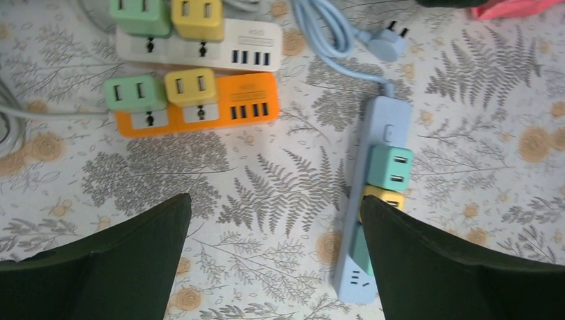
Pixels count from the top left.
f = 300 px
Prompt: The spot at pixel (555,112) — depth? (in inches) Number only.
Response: 14.9

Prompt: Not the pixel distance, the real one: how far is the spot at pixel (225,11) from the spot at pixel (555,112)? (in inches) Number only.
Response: 16.8

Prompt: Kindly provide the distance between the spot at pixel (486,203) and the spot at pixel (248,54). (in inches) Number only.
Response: 13.4

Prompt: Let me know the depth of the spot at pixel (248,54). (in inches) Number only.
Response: 11.6

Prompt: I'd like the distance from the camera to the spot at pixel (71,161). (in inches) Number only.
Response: 12.1

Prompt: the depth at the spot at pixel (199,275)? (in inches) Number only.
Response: 13.0

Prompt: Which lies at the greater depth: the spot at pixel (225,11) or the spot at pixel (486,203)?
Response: spot at pixel (486,203)

